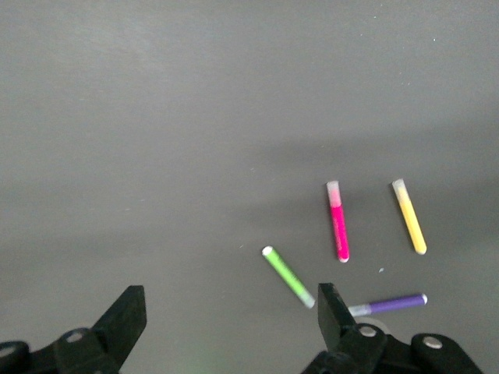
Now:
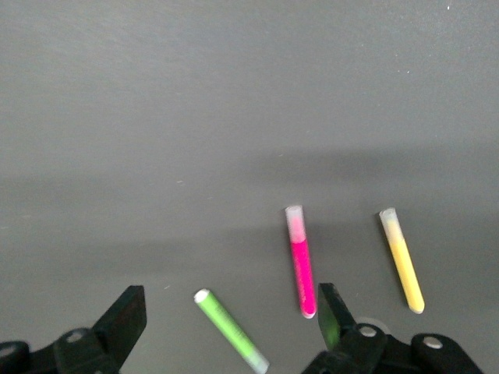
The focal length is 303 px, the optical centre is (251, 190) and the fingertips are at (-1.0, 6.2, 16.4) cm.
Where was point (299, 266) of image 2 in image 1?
[337, 224]
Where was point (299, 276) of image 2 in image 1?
[336, 232]
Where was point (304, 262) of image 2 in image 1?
[340, 222]
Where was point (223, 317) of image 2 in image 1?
[283, 265]
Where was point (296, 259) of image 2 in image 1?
[335, 220]
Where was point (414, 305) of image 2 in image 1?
[419, 249]
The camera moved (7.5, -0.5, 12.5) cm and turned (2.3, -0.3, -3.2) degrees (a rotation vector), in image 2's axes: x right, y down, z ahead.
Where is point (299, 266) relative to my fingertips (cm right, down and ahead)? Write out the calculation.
Same point in image 1: (337, 224)
Lens distortion: small
With the camera's turn undone = (337, 224) rotated by (-2.3, 0.3, 3.2) degrees = (337, 241)
Shift in x = 337 - 299 = 38 px
Pixels from centre = 337 - 251 = 86 px
Depth = (focal length * move right - pixels from centre * move ahead) / shift = (303 * 7.5 - 86 * 12.5) / 38 = (2272.5 - 1075) / 38 = 1197.5 / 38 = 31.5 cm
Right of the camera = (x - centre x) * depth / focal length = (299 - 251) * 31.5 / 303 = 5.0 cm
Down from the camera = (y - centre y) * depth / focal length = (266 - 190) * 31.5 / 303 = 7.9 cm
From the fingertips = (right, down, depth) - fingertips = (5.0, 7.9, 31.5) - (-1.0, 6.2, 16.4) = (6.0, 1.7, 15.1) cm
Would closing now pinch that exact spot? no
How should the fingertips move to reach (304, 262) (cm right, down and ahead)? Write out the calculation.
Same point in image 1: (340, 222)
Lens distortion: small
With the camera's turn undone = (340, 222) rotated by (-2.3, 0.3, 3.2) degrees = (340, 239)
Shift in x = 340 - 304 = 36 px
Pixels from centre = 340 - 251 = 89 px
Depth = (focal length * move right - pixels from centre * move ahead) / shift = (303 * 7.5 - 89 * 12.5) / 36 = (2272.5 - 1112.5) / 36 = 1160 / 36 = 32.2 cm
Right of the camera = (x - centre x) * depth / focal length = (304 - 251) * 32.2 / 303 = 5.6 cm
Down from the camera = (y - centre y) * depth / focal length = (262 - 190) * 32.2 / 303 = 7.7 cm
From the fingertips = (right, down, depth) - fingertips = (5.6, 7.7, 32.2) - (-1.0, 6.2, 16.4) = (6.6, 1.5, 15.8) cm
Would closing now pinch that exact spot? no
